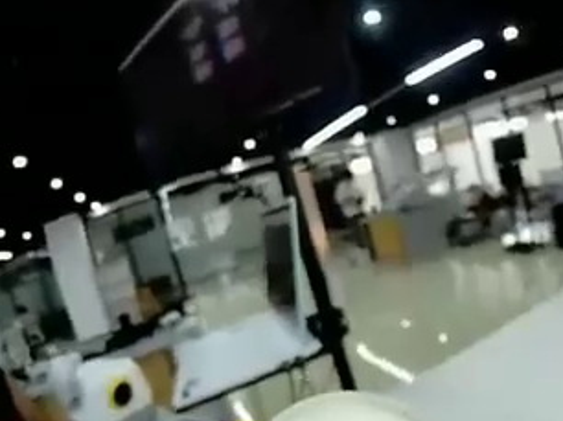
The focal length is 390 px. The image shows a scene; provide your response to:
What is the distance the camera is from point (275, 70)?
0.574 meters

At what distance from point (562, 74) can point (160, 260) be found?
7000mm

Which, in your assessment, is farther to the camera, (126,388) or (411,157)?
(411,157)

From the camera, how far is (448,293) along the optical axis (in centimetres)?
373.8

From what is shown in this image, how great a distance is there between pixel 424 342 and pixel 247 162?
14.030ft

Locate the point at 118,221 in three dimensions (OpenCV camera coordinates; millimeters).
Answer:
(-2737, 71, 6190)

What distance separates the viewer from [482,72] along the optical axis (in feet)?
16.958

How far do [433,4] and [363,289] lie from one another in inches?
137.64

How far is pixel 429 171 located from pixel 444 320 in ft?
10.695

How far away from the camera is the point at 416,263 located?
17.142ft

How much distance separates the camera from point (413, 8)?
3.406 m

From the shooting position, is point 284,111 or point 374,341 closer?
point 284,111

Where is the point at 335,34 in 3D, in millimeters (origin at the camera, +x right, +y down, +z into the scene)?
(63, -244, 493)

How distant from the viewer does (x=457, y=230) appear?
17.461 ft

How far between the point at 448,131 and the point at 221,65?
19.196 ft

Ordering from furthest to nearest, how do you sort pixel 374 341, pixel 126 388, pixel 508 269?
1. pixel 508 269
2. pixel 374 341
3. pixel 126 388

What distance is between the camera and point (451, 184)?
5553mm

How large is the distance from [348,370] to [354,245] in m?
5.259

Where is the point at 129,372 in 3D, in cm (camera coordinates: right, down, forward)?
(-13.2, 12.7, 29.0)

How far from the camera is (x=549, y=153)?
16.577 ft

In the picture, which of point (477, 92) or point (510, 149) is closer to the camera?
point (510, 149)

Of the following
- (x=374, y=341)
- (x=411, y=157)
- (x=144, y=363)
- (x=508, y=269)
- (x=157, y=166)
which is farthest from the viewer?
(x=411, y=157)

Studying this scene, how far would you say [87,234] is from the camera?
618.5cm
